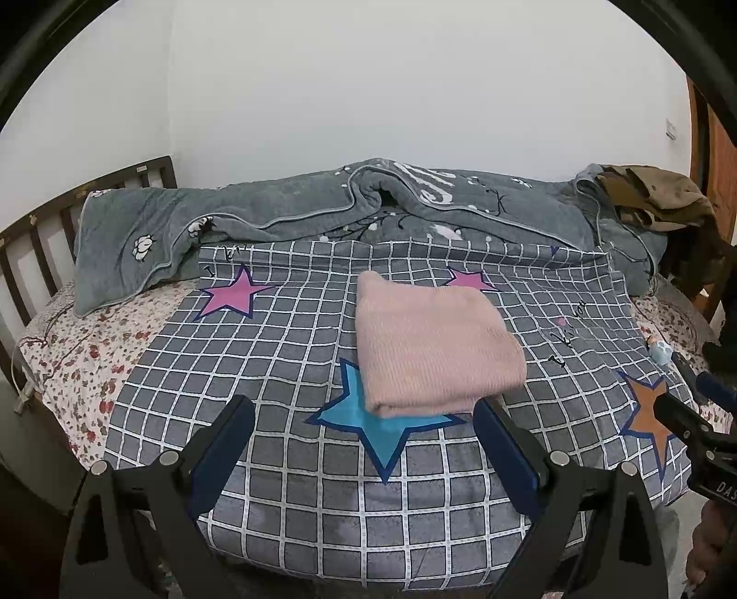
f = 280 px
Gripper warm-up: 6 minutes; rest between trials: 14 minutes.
[request] How far is the grey checked sheet at column 286, row 360 from me, looking through this camera? Give it in metres. No need to be exact. Format: JSON
[reply] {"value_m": 0.38}
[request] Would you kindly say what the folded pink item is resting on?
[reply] The grey checked sheet
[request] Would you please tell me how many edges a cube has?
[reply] A cube has 12 edges.
[request] How far back from the lens is the pink knit garment at column 433, row 341? Give it in metres. No need to be exact. Format: JSON
[reply] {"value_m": 0.33}
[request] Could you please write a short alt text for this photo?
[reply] A robot gripper's view of a bed with a folded pink knitted item lying in the middle.
[request] What is the direct line distance between the pink knit garment at column 433, row 341 and the point at column 390, row 85? Give it in metres. No need to be exact. Format: JSON
[reply] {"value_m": 0.87}
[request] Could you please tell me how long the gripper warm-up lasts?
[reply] 6 minutes
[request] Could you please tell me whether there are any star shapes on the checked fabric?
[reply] Yes, the checked fabric has star shapes on it.
